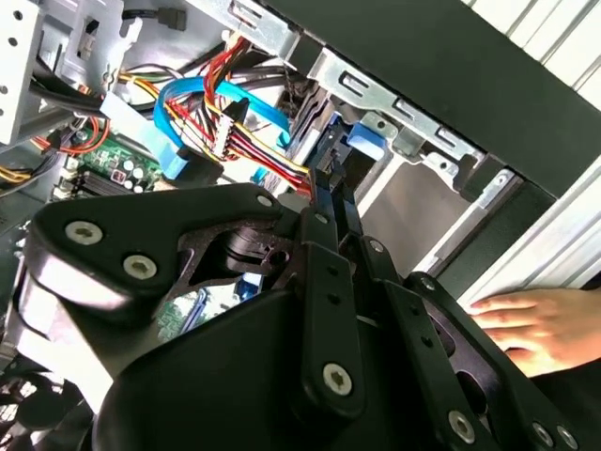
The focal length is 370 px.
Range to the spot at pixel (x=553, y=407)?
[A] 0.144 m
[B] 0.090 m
[B]
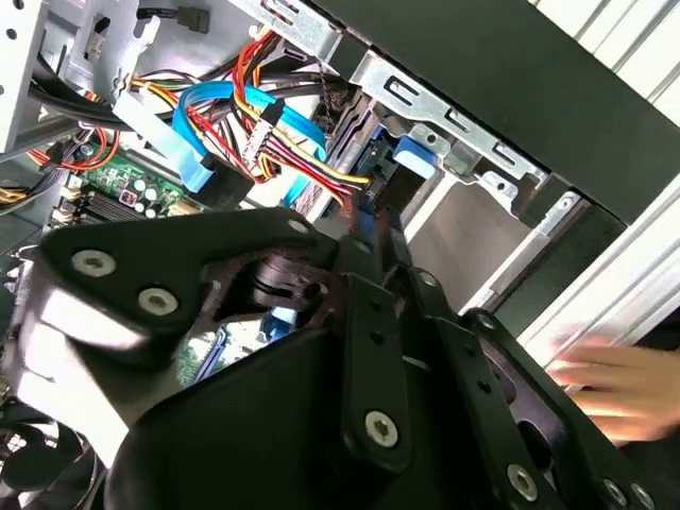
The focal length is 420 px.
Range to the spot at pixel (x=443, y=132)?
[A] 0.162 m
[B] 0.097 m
[A]
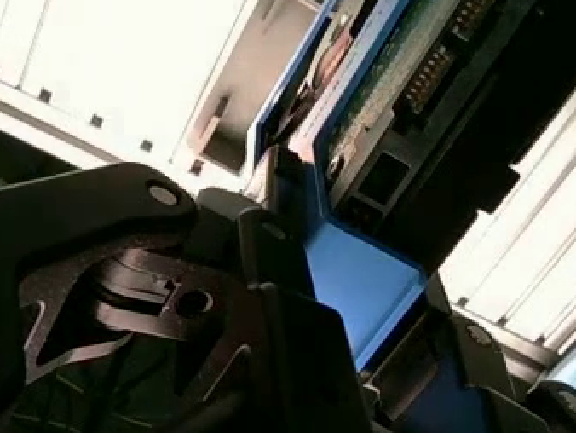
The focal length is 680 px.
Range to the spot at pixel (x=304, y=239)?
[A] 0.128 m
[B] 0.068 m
[A]
